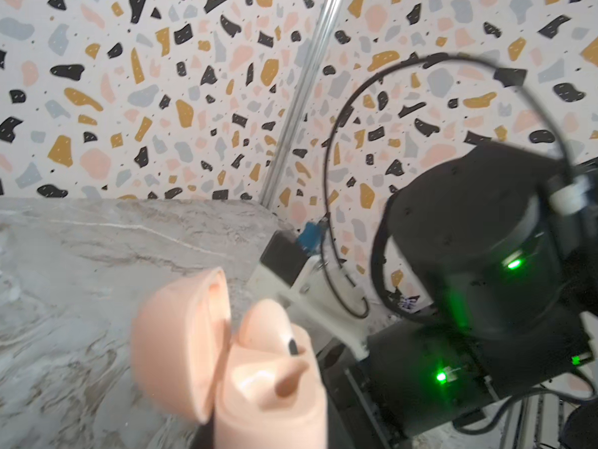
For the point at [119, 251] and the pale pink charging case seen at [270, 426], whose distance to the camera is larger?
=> The more distant is the point at [119, 251].
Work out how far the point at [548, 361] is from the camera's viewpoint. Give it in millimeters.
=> Close to 180mm.
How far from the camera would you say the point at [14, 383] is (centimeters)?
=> The depth is 27.8cm.
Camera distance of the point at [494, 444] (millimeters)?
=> That's 484mm.
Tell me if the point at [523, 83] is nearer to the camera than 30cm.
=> no
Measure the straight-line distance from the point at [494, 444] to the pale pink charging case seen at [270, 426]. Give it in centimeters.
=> Looks like 55.7cm.
